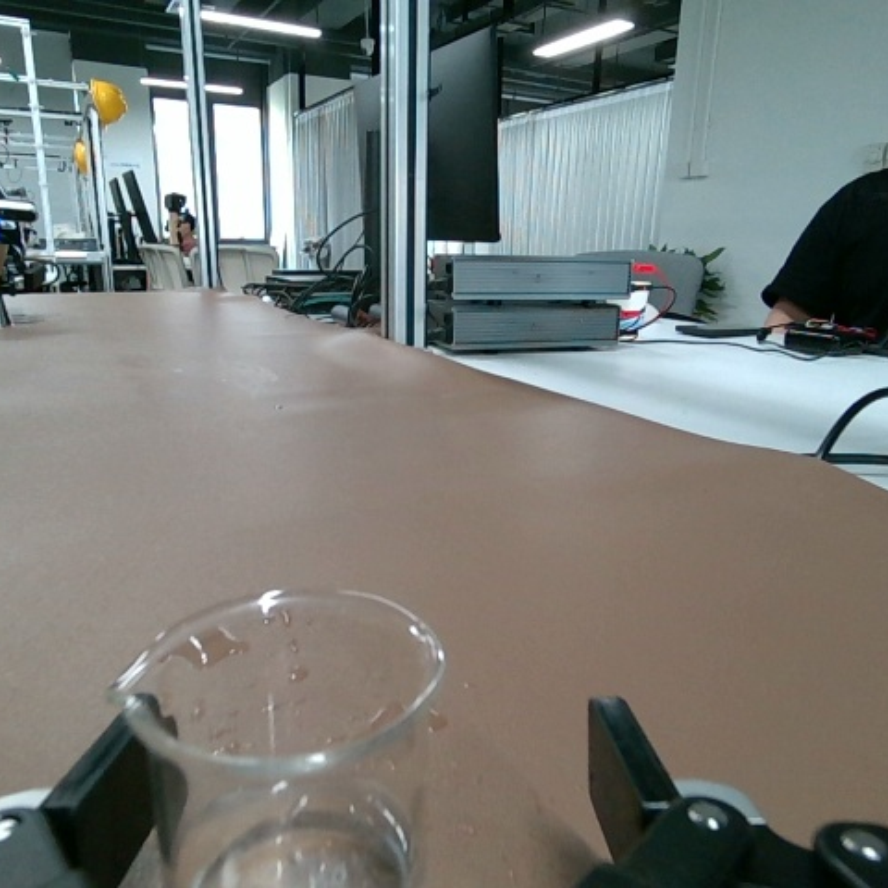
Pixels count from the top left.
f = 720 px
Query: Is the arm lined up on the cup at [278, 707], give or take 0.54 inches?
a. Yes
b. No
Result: b. No
